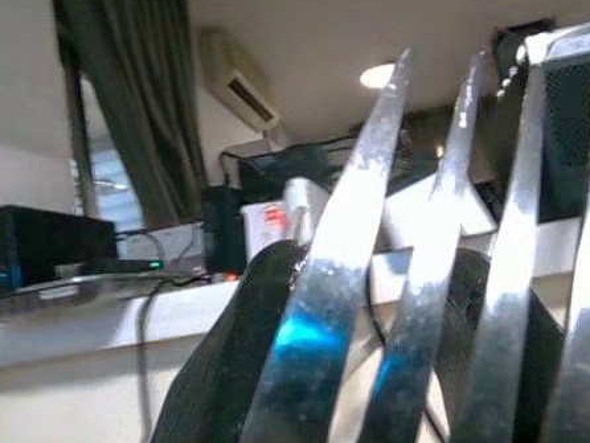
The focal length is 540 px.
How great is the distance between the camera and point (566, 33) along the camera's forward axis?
468 millimetres

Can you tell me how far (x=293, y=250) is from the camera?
0.085 m

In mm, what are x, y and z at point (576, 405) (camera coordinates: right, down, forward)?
(35, 23, 63)

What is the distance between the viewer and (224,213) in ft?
1.606

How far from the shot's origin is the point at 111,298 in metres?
0.412

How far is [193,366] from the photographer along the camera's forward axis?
70mm

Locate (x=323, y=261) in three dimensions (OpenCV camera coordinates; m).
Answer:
(0.004, 0.005, 0.067)

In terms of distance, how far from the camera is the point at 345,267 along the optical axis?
66 millimetres

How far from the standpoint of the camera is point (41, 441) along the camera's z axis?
46.2cm

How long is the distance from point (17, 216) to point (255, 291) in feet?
1.738

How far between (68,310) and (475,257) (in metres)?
0.431

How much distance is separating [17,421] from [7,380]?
37 mm

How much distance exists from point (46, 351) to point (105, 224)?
0.267 meters

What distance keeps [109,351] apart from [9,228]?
6.59 inches

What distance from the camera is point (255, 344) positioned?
0.230ft

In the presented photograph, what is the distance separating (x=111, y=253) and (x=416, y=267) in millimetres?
669

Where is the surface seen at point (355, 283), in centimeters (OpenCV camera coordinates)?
(0.8, 0.8, 6.6)

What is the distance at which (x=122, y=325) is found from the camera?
0.433 metres
